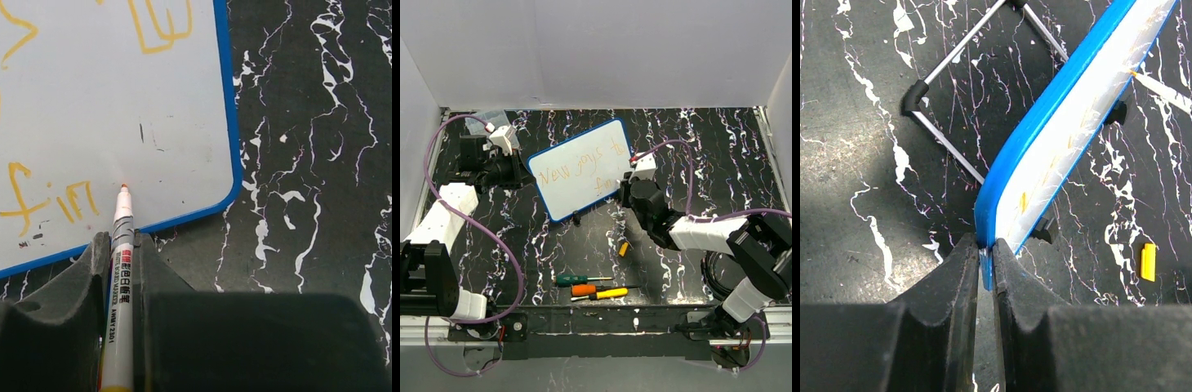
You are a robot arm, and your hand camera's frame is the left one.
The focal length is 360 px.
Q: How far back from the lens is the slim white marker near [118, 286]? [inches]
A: It's about 4.1 inches away.
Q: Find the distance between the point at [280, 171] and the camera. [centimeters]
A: It's 27.2 centimeters away.
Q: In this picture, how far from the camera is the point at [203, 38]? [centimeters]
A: 18.7 centimeters, roughly.
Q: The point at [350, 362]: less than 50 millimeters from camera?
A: yes
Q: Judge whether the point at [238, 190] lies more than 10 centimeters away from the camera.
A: yes
